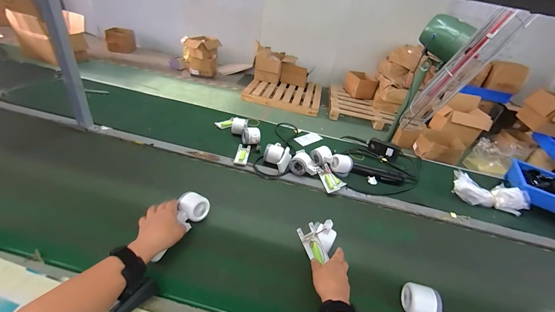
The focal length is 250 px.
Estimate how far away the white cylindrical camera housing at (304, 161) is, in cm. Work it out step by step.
Edge pixels: (296, 151), (315, 174)
Physical size ≈ 9.8 cm
Apparent size = √((315 - 296)² + (174 - 151)²) = 30 px
Depth = focal length · physical size / apparent size = 250 · 9.8 / 30 = 81.7 cm
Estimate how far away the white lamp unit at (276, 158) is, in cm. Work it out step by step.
Edge pixels: (289, 147), (278, 172)
Physical size ≈ 9.0 cm
Apparent size = √((289 - 278)² + (172 - 147)²) = 27 px
Depth = focal length · physical size / apparent size = 250 · 9.0 / 27 = 83.3 cm
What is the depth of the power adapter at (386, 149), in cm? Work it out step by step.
Edge pixels: (368, 141), (398, 156)
Physical size ≈ 13.1 cm
Apparent size = √((398 - 368)² + (156 - 141)²) = 34 px
Depth = focal length · physical size / apparent size = 250 · 13.1 / 34 = 96.3 cm
